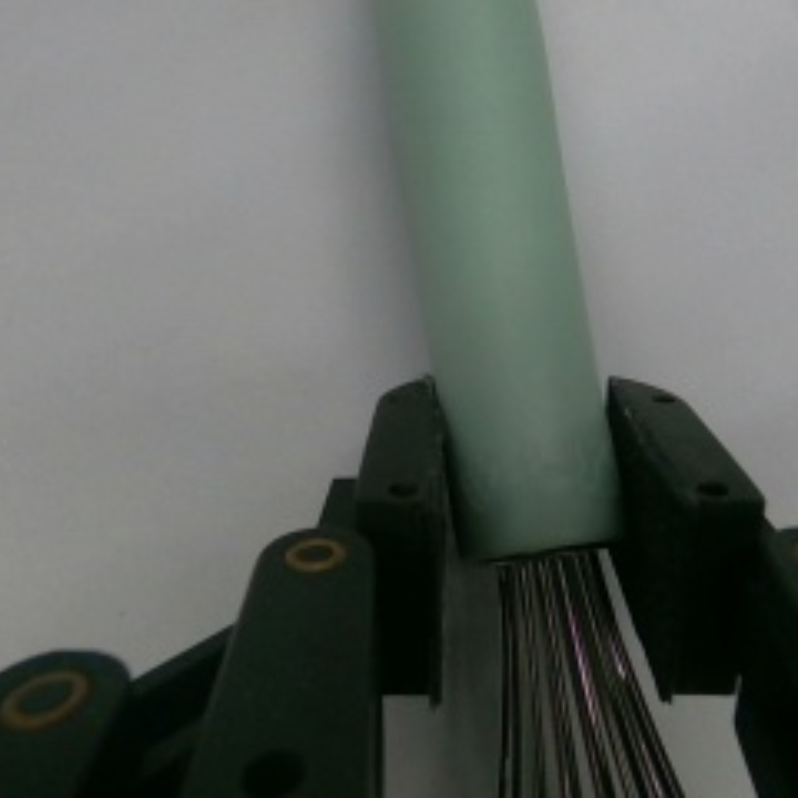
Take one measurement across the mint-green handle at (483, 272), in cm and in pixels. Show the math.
Physical span ≈ 1.8 cm
Opposite edges: (421, 283), (572, 258)
Span in pixels = √((572 − 421)² + (283 − 258)²) = 153 px
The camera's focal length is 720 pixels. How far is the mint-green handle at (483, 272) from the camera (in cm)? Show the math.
Distance = focal length × physical span / span in pixels = 720 × 1.8 / 153 = 8.5 cm
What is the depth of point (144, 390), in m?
0.11
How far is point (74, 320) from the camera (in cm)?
11.1
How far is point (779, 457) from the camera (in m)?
0.12
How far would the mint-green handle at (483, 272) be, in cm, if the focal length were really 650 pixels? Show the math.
Distance = focal length × physical span / span in pixels = 650 × 1.8 / 153 = 7.6 cm
